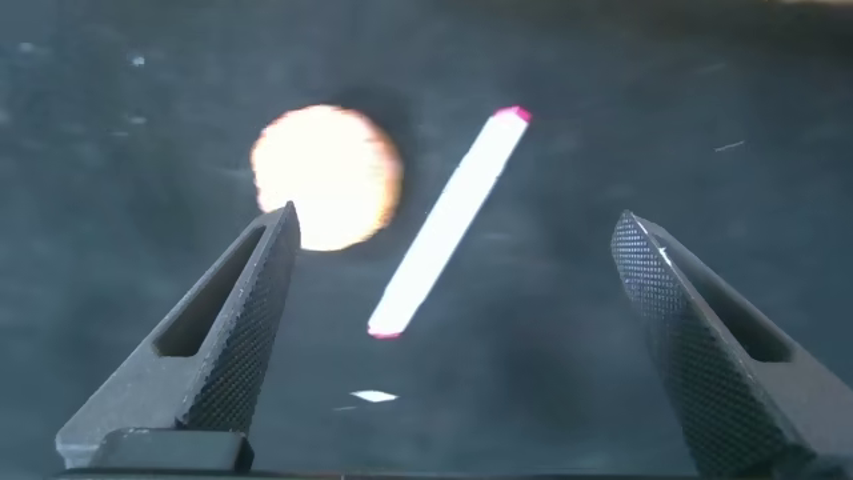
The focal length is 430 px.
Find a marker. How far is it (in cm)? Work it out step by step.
Position in the image: (447, 220)
Edges: (377, 337), (517, 107)
Apparent span = sqrt((517 - 377)**2 + (337 - 107)**2) = 269 px
Actual span ~ 16.6 cm
Depth = focal length * actual span / apparent span = 430 * 16.6 / 269 = 26.5 cm
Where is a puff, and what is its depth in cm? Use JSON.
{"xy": [327, 174], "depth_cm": 23.4}
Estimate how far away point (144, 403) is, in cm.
6.9
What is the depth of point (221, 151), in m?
0.280
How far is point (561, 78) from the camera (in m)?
0.232
